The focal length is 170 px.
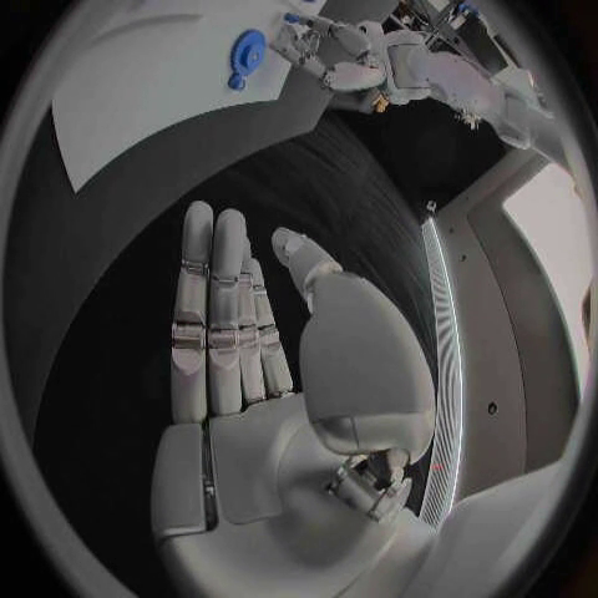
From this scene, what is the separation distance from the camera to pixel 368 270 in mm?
983

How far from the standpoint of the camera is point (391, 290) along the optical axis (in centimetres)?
108.1

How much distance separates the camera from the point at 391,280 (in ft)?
3.683
